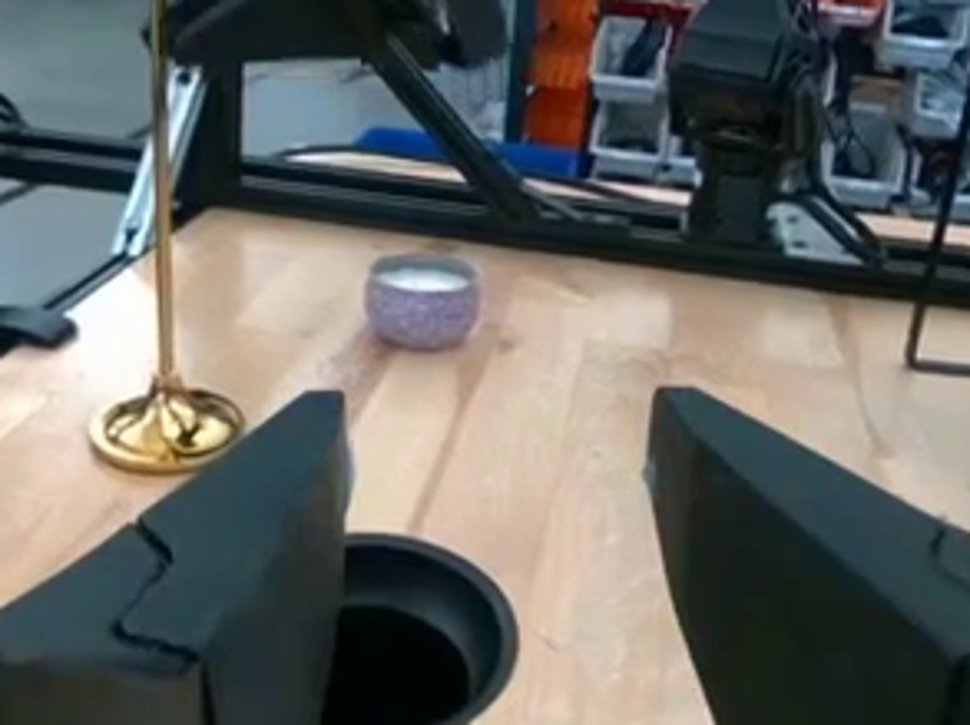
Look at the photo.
For my lab report, what is the width of the small speckled white bowl?

Roughly 6.0 centimetres.

Of the small speckled white bowl and the black cup, which has the smaller depth?

The black cup.

So how far is the black cup at pixel (x=428, y=637) from the small speckled white bowl at pixel (x=422, y=286)?

Roughly 44.2 centimetres.

